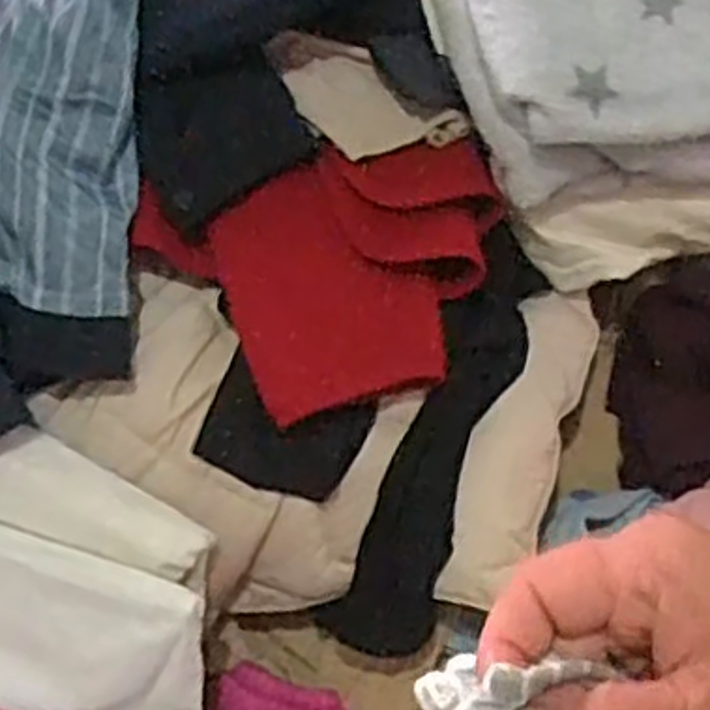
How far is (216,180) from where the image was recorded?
78.7 cm

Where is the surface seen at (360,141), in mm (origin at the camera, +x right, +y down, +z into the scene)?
(4, -165, 811)

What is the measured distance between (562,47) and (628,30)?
57 mm

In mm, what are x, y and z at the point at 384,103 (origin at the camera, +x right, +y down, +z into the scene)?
(23, -198, 820)

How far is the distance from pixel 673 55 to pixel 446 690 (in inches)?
21.23

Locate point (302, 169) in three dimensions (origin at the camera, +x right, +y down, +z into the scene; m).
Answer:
(-0.040, -0.141, 0.799)

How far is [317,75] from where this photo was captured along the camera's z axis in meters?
0.817

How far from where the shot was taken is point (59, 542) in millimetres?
754

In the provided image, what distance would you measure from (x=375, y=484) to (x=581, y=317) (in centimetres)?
21.3

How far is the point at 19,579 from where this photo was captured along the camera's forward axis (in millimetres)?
759

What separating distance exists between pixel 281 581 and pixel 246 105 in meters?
0.356

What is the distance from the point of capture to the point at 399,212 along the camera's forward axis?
77.4 centimetres

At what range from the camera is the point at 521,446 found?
776mm

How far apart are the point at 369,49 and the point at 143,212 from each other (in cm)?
21.7

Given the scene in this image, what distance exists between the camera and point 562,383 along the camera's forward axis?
0.807m

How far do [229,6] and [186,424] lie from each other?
1.029 ft

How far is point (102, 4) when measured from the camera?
73.4 centimetres

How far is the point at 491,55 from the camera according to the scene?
71.4 cm
